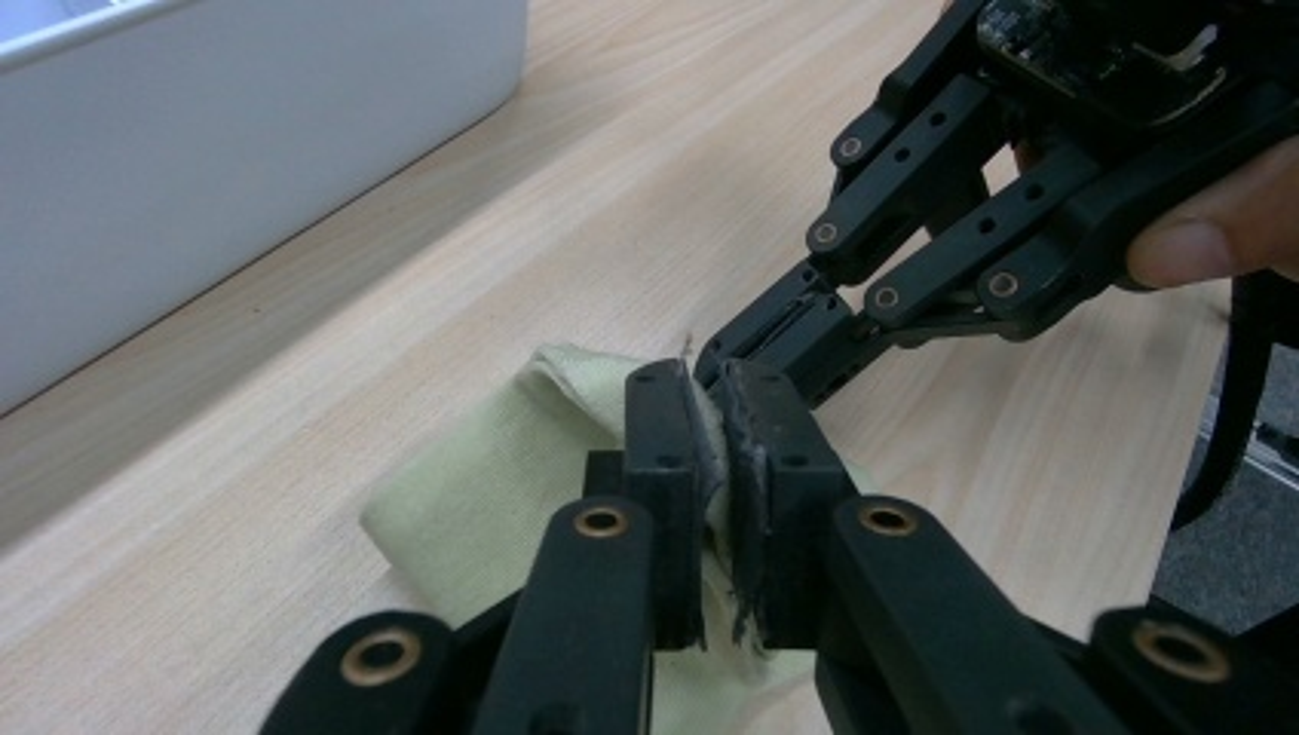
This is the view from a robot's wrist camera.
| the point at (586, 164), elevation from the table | 0.00 metres |
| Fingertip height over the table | 0.06 metres |
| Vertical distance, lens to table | 0.16 metres |
